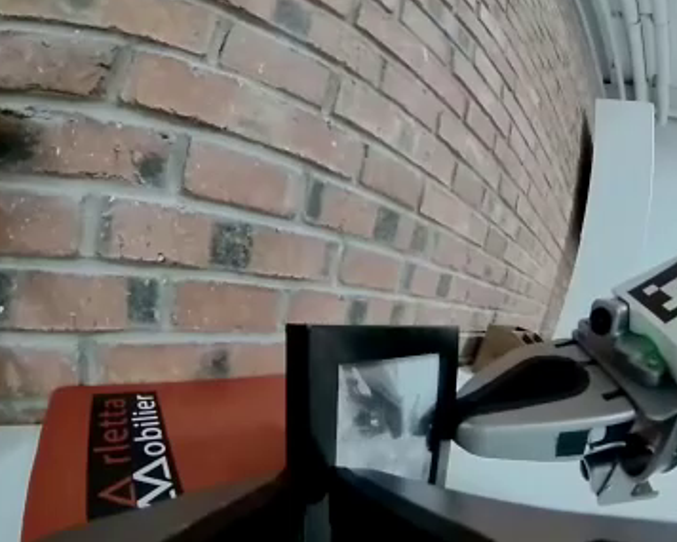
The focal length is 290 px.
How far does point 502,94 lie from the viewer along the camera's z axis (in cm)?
52.1

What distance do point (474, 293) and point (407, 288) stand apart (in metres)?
0.240

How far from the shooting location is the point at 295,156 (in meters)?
0.275

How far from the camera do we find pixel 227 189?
23.8cm

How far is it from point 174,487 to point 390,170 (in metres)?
0.380

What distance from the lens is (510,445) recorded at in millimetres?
129

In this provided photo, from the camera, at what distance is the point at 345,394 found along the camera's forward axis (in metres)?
0.108

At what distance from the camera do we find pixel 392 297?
40.8 centimetres

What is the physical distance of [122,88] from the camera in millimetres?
170

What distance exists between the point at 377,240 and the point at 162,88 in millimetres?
277

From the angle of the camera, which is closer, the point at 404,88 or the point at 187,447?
the point at 187,447

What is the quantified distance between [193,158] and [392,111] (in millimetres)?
247

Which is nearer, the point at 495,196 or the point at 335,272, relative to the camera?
the point at 335,272

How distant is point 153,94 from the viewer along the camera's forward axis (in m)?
0.185

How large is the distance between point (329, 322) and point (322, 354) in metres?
0.240

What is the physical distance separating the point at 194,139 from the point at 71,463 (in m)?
0.247

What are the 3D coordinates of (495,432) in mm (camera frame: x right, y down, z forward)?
(88, 85, 132)

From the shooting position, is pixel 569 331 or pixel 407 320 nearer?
pixel 407 320

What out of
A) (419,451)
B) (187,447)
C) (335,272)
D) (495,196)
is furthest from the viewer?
(495,196)

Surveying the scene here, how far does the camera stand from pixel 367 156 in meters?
0.332

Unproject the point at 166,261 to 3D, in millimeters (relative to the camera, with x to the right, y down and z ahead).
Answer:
(-141, -12, 214)

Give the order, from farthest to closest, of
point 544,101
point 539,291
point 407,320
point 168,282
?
point 539,291 > point 544,101 > point 407,320 > point 168,282

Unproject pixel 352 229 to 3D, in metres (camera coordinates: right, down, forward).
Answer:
(0.017, -0.049, 0.337)
